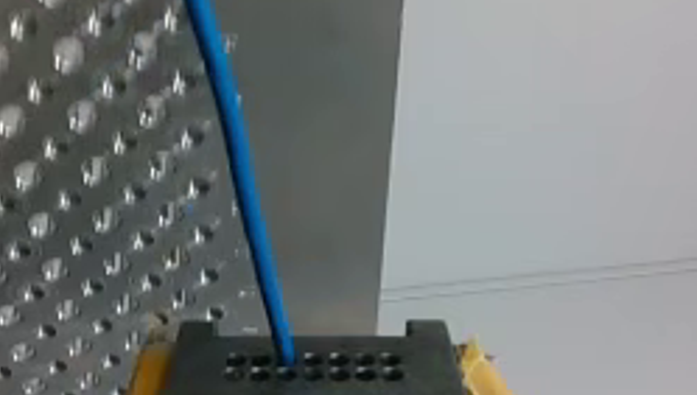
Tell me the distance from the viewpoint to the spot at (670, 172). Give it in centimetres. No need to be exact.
Around 123 cm.
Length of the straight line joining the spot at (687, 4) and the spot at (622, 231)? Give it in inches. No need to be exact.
Just about 14 in.
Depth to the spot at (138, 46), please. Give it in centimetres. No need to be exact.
Close to 23 cm.
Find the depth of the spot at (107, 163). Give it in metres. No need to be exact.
Around 0.25 m.
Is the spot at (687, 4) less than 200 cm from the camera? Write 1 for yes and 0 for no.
1
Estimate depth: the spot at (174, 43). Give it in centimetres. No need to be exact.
23 cm, roughly.
